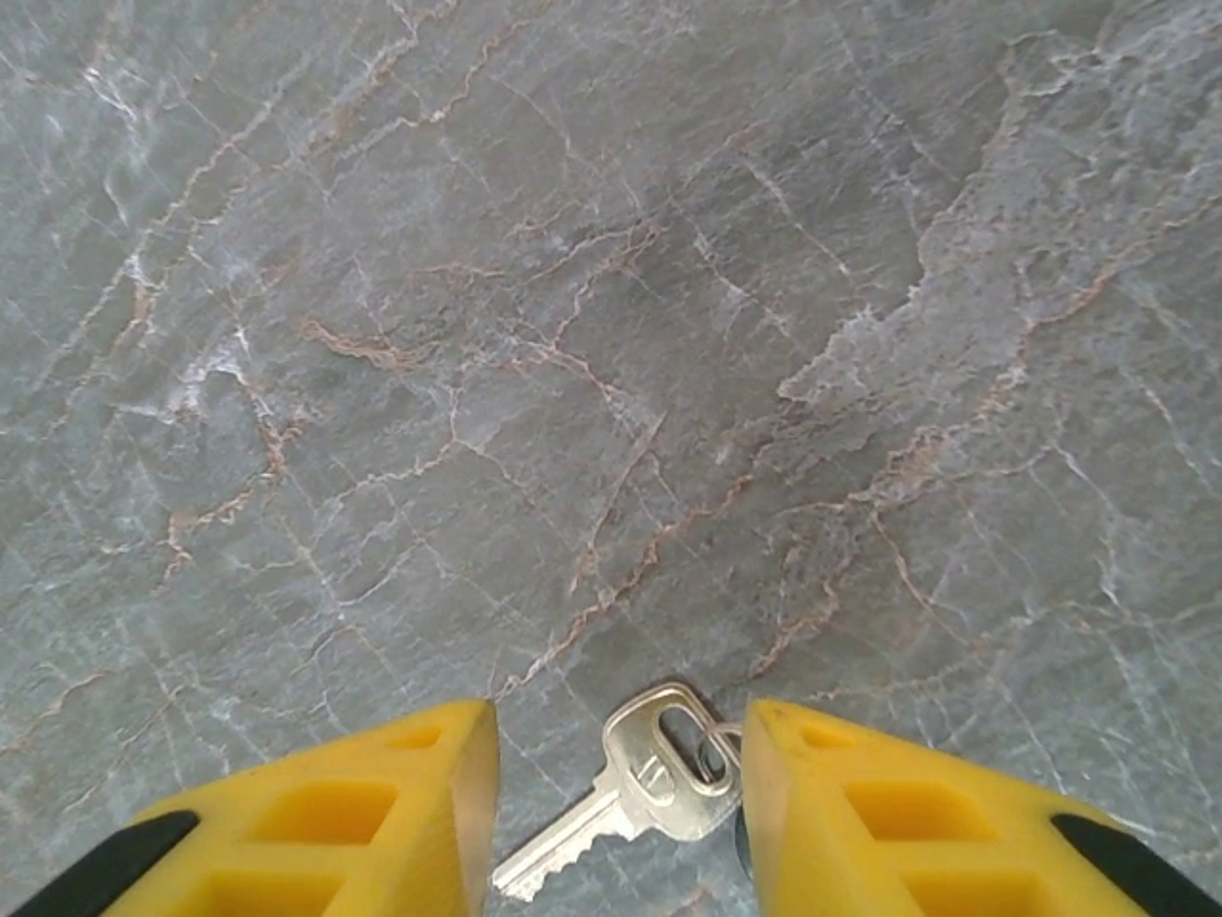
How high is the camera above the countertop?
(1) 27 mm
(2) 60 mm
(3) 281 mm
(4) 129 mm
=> 4
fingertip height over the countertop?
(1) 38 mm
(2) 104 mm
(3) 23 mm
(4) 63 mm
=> 1
